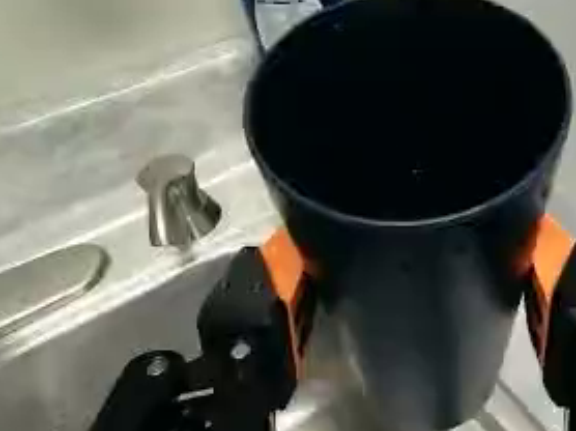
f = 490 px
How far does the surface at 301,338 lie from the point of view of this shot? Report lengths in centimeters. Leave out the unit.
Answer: 16.0
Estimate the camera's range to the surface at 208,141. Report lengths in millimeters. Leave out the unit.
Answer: 513
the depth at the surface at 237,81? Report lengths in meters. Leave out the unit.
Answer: 0.491
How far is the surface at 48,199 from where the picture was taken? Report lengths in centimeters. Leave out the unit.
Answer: 49.0
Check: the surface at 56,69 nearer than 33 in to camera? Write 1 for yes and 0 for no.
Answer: 1
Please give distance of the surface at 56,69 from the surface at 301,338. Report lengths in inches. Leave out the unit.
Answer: 15.1
